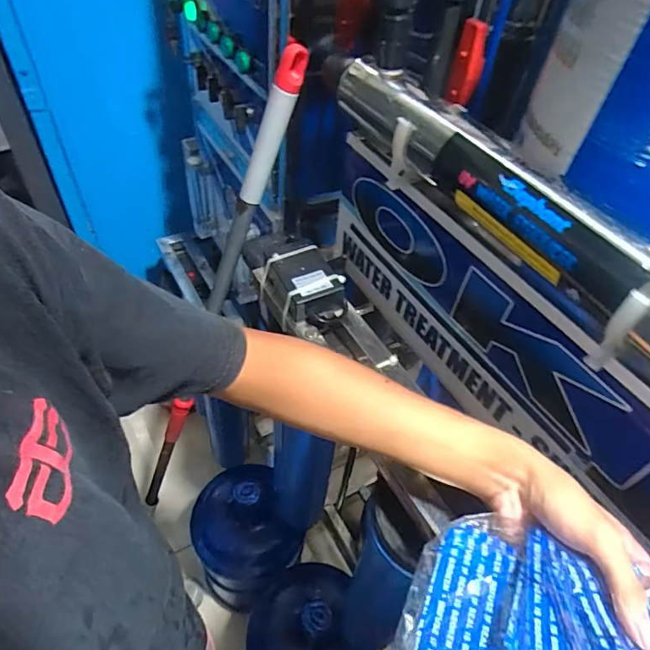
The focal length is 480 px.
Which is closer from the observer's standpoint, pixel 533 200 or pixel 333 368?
pixel 533 200

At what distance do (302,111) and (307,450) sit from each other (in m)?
0.666

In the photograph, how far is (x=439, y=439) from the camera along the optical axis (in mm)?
367

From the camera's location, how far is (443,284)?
1.536ft

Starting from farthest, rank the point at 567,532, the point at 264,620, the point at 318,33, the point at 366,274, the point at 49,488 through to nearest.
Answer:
1. the point at 264,620
2. the point at 318,33
3. the point at 366,274
4. the point at 567,532
5. the point at 49,488

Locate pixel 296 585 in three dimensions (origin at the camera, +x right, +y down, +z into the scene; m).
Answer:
(-0.059, 0.546, 0.995)

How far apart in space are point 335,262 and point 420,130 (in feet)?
0.769

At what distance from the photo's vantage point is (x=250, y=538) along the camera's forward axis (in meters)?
0.985

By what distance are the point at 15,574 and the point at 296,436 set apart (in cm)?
80.1

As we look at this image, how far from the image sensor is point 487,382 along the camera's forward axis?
462 mm

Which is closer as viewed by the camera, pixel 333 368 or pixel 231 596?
pixel 333 368

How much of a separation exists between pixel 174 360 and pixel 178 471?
1.213 m

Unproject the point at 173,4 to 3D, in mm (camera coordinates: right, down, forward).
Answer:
(-228, -480, 726)

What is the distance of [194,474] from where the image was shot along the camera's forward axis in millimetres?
1485

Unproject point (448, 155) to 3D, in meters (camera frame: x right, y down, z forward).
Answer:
(0.103, -0.141, 0.400)

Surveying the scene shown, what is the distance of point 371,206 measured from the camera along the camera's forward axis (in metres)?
0.527

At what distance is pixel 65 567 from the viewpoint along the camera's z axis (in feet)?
0.947

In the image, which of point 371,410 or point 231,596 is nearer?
point 371,410

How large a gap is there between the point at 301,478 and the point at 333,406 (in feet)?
2.230

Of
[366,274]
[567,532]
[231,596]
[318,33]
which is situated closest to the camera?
[567,532]

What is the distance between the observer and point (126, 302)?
30.0cm

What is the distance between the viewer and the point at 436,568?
308 millimetres

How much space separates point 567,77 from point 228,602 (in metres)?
1.199
